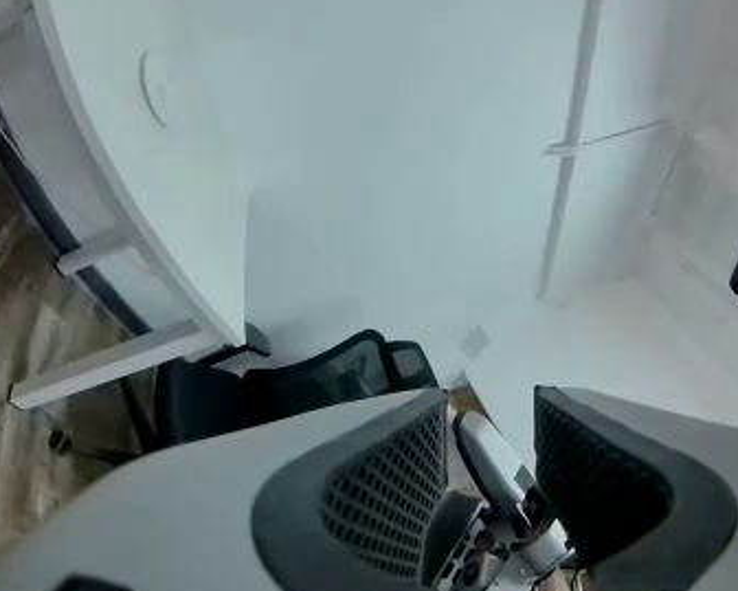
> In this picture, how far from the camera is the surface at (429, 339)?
2.26 m
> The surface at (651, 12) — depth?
0.78 m
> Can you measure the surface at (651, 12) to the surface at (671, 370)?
2.50 m
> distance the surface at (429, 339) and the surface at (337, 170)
1.37 m
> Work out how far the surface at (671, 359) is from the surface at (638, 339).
0.32 m
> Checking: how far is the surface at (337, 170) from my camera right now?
1.26 m
